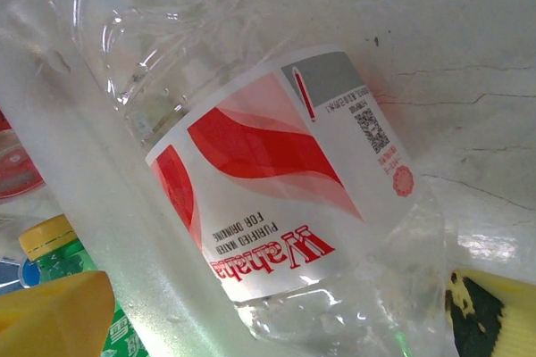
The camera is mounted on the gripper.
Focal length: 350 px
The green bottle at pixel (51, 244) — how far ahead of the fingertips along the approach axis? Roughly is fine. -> Approximately 0.09 meters.
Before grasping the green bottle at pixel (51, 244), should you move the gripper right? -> No.
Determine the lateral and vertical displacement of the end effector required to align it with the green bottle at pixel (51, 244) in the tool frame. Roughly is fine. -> Left 0.13 meters; down 0.06 meters.
